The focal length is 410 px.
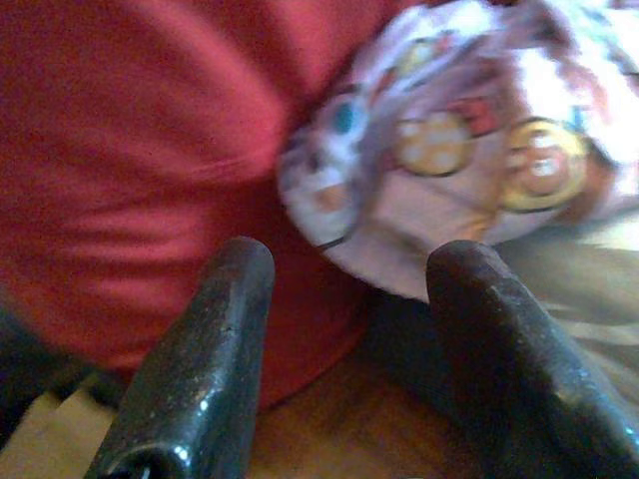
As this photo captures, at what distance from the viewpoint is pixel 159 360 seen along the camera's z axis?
0.062 m

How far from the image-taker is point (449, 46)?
396 millimetres

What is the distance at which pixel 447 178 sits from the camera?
1.077 ft

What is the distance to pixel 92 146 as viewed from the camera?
0.699 ft

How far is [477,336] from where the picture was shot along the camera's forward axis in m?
0.076

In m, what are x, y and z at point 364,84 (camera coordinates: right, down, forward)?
(0.041, -0.134, 0.348)

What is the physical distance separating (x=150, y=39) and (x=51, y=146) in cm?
7.4

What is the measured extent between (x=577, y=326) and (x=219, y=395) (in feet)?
1.253

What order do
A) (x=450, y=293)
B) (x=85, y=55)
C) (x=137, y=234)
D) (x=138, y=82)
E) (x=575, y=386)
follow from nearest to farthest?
(x=575, y=386) → (x=450, y=293) → (x=85, y=55) → (x=138, y=82) → (x=137, y=234)

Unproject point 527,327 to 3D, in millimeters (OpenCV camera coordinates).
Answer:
(34, 14, 65)

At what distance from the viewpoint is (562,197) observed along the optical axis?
0.943 feet

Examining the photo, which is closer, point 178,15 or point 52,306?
point 178,15

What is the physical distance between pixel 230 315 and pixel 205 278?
1.5 centimetres

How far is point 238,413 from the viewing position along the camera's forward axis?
0.210 feet

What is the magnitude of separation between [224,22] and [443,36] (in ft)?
0.872

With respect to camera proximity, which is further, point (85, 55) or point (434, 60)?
point (434, 60)

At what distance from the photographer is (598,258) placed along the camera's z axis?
330 millimetres

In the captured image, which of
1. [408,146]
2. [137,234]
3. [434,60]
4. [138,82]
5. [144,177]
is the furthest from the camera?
[434,60]

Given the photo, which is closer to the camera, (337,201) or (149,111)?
(149,111)

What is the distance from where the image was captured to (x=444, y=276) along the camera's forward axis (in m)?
0.095

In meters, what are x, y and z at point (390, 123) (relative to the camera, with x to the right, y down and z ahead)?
(0.066, -0.104, 0.361)
